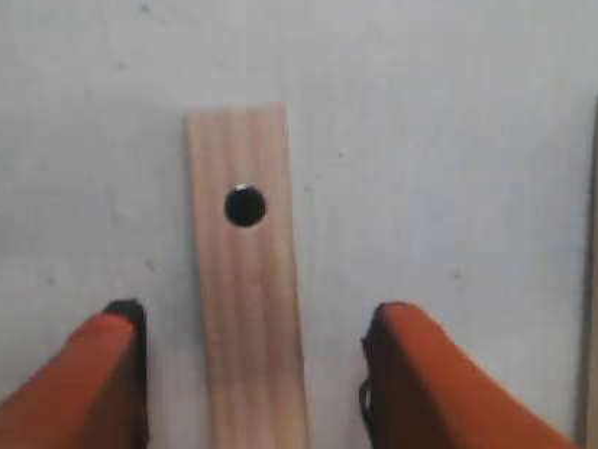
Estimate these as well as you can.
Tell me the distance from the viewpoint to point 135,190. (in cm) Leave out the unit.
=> 13.0
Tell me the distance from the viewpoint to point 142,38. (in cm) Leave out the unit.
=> 12.2
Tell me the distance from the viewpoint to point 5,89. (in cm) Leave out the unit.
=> 12.1
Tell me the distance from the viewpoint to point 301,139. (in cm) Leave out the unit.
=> 13.1
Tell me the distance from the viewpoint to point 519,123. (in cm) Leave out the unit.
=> 13.7
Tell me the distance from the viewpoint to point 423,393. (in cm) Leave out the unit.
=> 9.4
